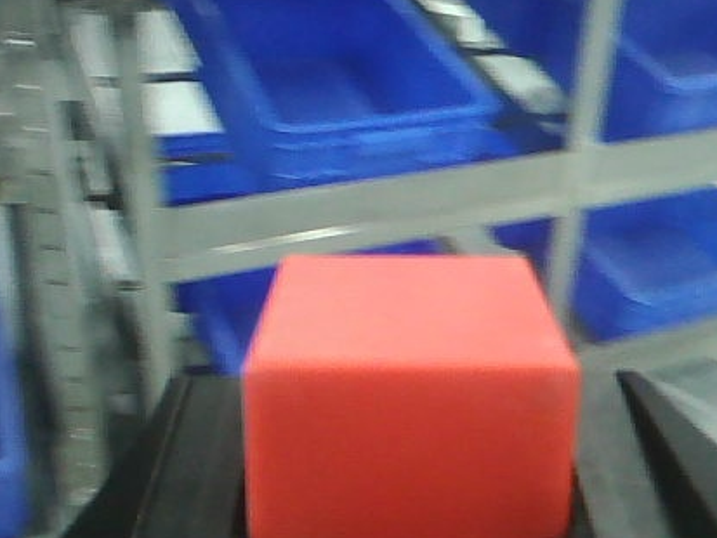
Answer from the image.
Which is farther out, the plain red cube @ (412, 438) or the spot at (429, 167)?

spot at (429, 167)

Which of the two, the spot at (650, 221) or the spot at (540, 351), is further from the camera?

spot at (650, 221)

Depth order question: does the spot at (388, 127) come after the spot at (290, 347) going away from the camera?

Yep.

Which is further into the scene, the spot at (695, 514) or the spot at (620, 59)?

spot at (620, 59)

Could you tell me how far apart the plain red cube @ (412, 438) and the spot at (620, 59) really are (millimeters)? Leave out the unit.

1328

